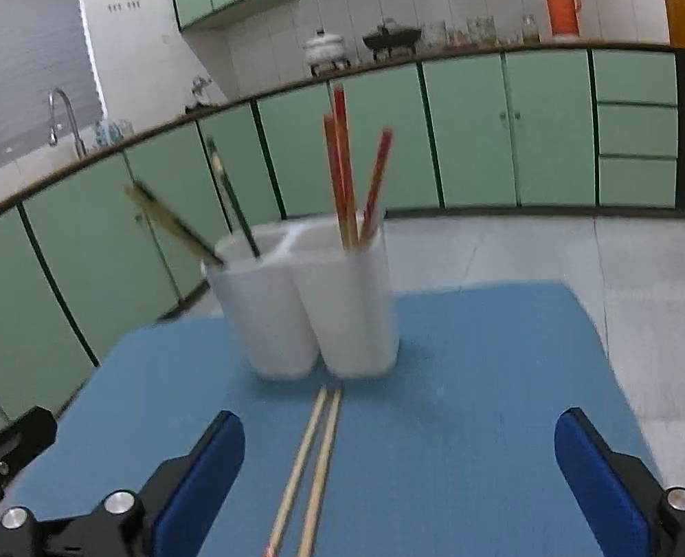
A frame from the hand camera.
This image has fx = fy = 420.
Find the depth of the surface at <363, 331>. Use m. ~0.329 meters.
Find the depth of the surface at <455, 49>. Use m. ~1.574 meters.
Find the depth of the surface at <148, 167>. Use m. ~1.559 meters.
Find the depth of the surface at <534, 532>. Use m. ~0.189 meters.
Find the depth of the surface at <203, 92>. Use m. ~2.335 meters.
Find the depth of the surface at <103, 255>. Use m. ~1.404 meters.
